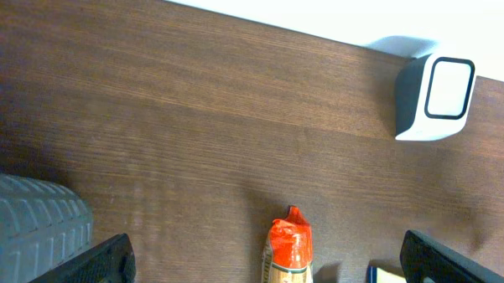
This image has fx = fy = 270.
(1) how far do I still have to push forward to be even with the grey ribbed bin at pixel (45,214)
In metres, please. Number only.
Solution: 0.112
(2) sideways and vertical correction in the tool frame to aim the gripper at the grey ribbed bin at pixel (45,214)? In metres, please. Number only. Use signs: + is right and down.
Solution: (-0.191, 0.078)
